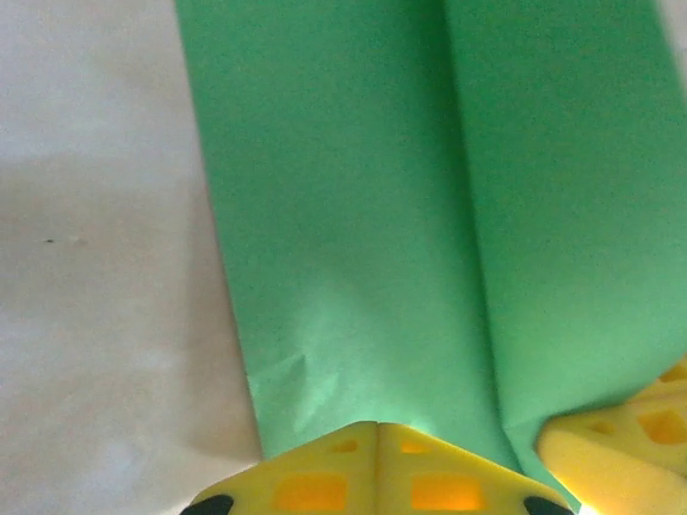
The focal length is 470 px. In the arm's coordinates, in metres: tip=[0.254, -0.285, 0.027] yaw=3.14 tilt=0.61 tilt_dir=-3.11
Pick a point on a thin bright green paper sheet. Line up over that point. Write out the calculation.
Thin bright green paper sheet: pixel (602, 262)
Going straight down, the gripper lands at: (345, 412)
Offset right in the image: about 0.050 m
Offset up in the image: about 0.032 m
Image right, in the arm's axes = (cos(yaw), sin(yaw)) = (cos(3.14), sin(3.14)) = (-1.000, 0.002)
Image up, in the arm's axes = (-sin(yaw), cos(yaw)) = (-0.002, -1.000)
Move = offset right * image right + offset up * image up = 0.050 * (-1.000, 0.002) + 0.032 * (-0.002, -1.000) = (-0.050, -0.032) m
Goal = tip + move = (0.254, -0.285) + (-0.050, -0.032) = (0.204, -0.317) m
Distance to move = sqrt((-0.050)^2 + (-0.032)^2) = 0.059 m
Lined up before moving (within 0.02 m)? 0.059 >= 0.02, so no
